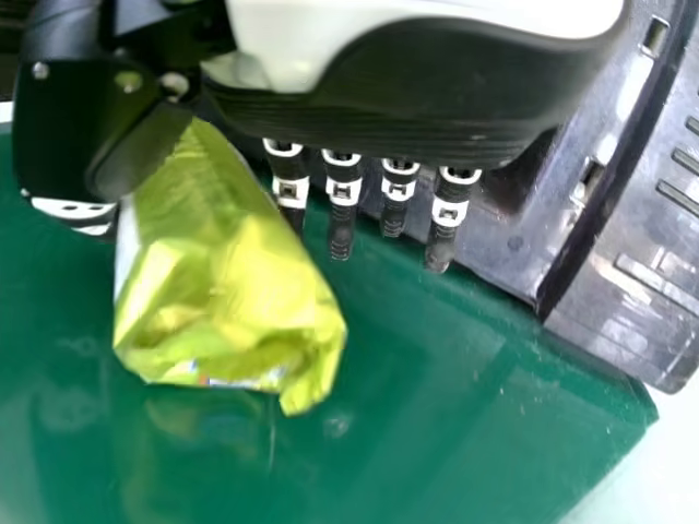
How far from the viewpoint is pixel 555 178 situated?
182mm

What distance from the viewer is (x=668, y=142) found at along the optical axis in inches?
5.45

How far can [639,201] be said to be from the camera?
0.486 feet

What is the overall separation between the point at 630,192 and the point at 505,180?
0.063 meters

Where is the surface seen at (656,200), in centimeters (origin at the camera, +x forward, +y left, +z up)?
(14.5, -12.8, 1.6)

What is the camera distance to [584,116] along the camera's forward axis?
0.172m

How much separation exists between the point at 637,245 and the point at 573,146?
0.187ft

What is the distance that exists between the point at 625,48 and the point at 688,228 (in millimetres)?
92

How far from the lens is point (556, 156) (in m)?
0.181

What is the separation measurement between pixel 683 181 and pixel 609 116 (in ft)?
0.158

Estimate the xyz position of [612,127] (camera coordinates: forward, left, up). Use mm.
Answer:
(166, -120, 53)

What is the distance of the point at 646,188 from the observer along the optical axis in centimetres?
14.6

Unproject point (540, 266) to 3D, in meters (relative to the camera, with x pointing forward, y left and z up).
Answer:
(0.192, -0.089, -0.016)

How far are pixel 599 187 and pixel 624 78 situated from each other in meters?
0.056

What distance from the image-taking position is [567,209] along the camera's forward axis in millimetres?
182

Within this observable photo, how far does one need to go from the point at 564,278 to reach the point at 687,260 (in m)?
0.061

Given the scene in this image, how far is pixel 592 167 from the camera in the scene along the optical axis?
0.174m

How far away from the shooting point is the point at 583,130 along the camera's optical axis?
0.173 metres
